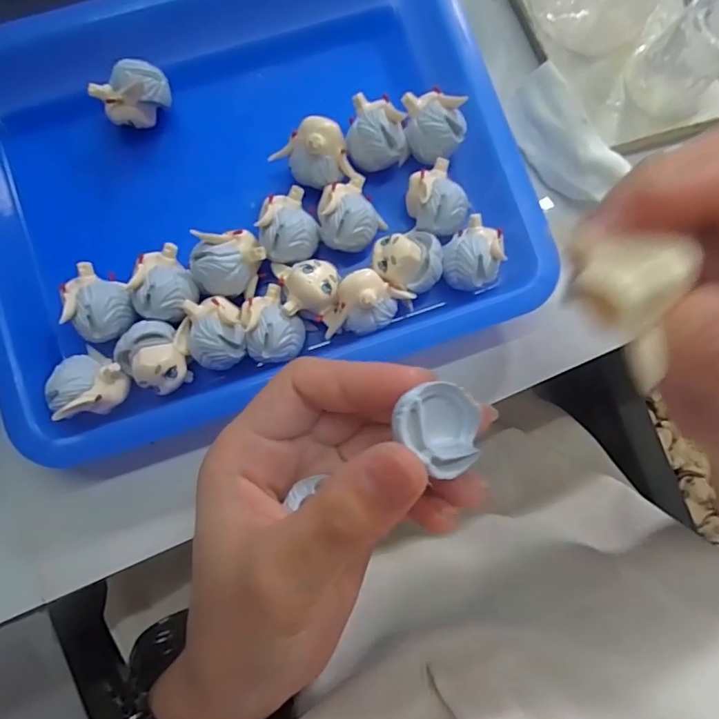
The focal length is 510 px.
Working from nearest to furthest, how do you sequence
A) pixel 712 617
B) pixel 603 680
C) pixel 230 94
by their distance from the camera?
pixel 603 680 < pixel 712 617 < pixel 230 94

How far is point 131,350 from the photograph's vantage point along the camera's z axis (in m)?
0.193

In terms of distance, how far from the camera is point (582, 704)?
0.505 feet

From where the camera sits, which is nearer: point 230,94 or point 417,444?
point 417,444

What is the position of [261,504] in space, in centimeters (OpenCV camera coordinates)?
(-2.9, 4.2, 15.0)

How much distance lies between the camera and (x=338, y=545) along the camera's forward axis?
125mm

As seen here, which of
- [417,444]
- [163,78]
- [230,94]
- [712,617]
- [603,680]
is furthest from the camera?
[230,94]

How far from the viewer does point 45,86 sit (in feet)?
0.699

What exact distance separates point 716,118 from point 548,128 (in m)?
0.079

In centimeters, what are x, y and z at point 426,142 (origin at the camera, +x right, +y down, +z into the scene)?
(2.8, -9.0, 21.1)

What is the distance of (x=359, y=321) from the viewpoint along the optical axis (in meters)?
0.200

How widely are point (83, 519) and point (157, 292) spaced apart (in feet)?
0.332

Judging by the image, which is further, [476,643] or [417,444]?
[476,643]

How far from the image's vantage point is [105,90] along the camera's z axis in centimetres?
20.6

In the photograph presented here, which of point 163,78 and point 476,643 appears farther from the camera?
point 163,78

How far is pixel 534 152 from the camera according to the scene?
0.230 m

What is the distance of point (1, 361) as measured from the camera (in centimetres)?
18.9

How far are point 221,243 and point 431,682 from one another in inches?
6.92

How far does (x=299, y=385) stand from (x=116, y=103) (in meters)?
0.148

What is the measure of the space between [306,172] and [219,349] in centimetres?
8.1

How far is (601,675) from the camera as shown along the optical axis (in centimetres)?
16.0

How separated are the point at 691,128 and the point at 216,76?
21.5 cm

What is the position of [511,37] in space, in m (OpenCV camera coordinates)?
(0.072, -0.153, 0.243)
